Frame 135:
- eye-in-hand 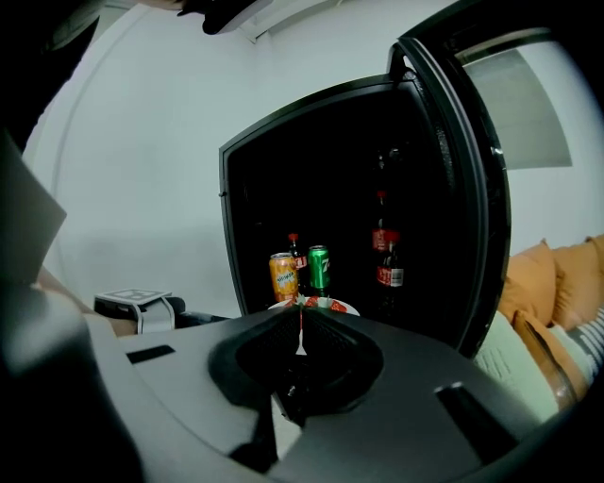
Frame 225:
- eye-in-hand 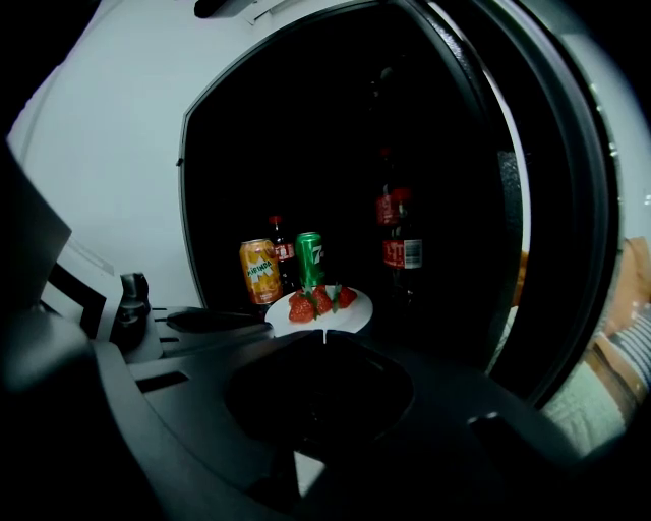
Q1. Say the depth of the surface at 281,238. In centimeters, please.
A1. 30.3 cm

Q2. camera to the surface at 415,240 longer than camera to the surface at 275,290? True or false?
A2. false

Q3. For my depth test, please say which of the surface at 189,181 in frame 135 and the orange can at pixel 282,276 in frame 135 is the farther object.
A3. the surface at 189,181 in frame 135

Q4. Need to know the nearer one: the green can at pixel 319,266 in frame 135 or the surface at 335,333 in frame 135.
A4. the surface at 335,333 in frame 135

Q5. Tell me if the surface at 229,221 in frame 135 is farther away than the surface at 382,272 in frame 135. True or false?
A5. true

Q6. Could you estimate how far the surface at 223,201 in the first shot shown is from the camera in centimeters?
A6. 26.0 cm

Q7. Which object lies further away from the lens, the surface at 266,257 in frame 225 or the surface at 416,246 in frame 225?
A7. the surface at 266,257 in frame 225

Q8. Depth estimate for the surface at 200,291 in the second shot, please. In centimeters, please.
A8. 19.5 cm

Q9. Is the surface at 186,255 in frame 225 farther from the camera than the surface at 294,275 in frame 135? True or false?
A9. false

